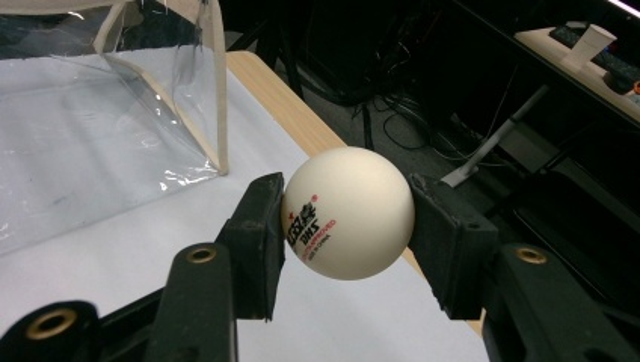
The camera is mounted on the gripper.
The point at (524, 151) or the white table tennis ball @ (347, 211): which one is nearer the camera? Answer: The closer one is the white table tennis ball @ (347, 211).
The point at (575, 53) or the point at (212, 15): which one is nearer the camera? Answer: The closer one is the point at (212, 15).
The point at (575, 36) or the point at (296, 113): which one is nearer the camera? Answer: The closer one is the point at (296, 113).
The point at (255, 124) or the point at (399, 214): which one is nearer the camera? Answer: The closer one is the point at (399, 214).
